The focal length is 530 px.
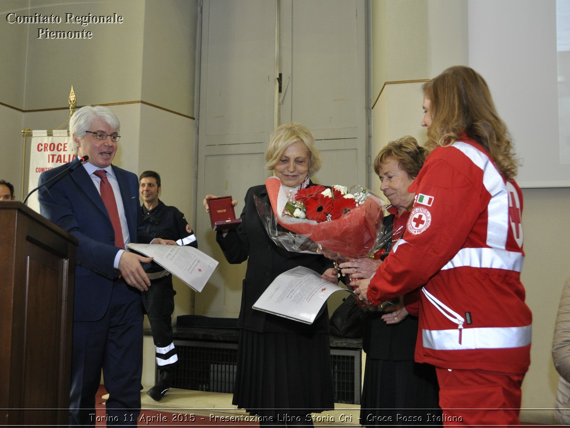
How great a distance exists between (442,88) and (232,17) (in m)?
4.70

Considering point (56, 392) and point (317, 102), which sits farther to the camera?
point (317, 102)

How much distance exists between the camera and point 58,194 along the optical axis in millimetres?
2230

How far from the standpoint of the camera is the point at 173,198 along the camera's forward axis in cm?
552

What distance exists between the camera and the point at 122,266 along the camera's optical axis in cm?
212

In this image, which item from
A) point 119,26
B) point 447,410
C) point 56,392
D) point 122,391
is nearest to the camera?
point 447,410

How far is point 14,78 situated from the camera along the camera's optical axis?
5446mm

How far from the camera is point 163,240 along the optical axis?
8.01ft

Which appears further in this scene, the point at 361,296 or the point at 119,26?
the point at 119,26

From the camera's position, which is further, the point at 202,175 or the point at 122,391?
the point at 202,175

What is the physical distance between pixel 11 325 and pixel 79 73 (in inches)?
184

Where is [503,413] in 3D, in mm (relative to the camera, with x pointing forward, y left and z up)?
(1396, -577, -525)

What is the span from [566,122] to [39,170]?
13.8 ft

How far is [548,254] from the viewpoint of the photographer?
11.9ft

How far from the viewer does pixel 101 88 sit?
5325 mm

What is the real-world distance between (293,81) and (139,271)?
3915mm

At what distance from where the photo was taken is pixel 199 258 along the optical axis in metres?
2.12

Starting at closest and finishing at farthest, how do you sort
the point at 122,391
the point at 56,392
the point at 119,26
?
the point at 56,392 → the point at 122,391 → the point at 119,26

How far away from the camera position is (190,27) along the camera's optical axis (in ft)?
19.2

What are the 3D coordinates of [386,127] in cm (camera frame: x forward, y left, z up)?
(428, -83, 71)

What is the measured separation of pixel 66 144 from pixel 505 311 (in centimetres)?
419

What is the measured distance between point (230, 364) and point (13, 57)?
3.86 meters

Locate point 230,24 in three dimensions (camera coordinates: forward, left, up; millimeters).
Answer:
(5862, 608, 2118)
